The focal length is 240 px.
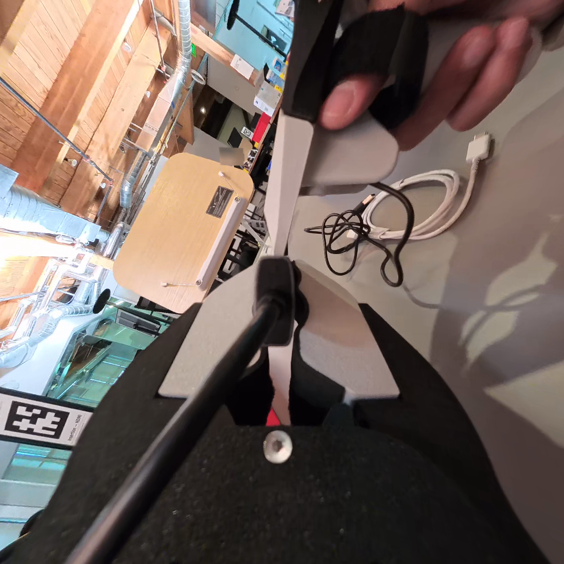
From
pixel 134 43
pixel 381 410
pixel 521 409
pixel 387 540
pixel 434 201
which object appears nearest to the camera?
pixel 387 540

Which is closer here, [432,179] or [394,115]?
[394,115]

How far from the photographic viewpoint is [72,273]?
4344 millimetres

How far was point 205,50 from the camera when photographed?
481.4 cm

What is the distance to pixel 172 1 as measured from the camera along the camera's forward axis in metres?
3.846

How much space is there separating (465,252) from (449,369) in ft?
0.244

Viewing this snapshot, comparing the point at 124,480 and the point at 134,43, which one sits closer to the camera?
the point at 124,480

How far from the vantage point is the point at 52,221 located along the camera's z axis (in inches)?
114.53

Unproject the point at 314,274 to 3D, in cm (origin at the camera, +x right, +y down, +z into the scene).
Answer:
(1.5, -0.4, 11.3)

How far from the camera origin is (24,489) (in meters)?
4.217

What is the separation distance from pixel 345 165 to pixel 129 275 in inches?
21.63

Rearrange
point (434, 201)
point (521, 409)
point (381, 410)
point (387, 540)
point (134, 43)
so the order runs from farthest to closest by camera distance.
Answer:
1. point (134, 43)
2. point (434, 201)
3. point (521, 409)
4. point (381, 410)
5. point (387, 540)

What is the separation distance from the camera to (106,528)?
39mm

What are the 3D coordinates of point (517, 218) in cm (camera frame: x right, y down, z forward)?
(13.1, -3.5, 13.2)

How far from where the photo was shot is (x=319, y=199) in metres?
0.443

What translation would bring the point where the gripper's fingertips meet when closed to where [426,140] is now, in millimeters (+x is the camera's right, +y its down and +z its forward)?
(143, -128, 88)

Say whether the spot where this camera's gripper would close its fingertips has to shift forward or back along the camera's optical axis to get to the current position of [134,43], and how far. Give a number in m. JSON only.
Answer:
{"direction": "forward", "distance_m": 4.160}

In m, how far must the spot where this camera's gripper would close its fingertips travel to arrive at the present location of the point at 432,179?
0.153

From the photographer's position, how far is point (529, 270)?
117mm

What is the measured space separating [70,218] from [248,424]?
13.902ft

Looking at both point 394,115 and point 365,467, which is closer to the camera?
point 365,467

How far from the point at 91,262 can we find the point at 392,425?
5.613 metres

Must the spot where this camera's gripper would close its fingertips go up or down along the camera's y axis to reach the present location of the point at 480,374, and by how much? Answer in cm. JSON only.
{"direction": "down", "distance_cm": 5.6}

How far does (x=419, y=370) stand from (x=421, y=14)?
0.435ft

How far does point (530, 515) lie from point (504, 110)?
23.2 centimetres

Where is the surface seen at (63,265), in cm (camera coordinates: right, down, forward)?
(-378.1, -28.2, 409.1)

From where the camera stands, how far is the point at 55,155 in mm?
3218
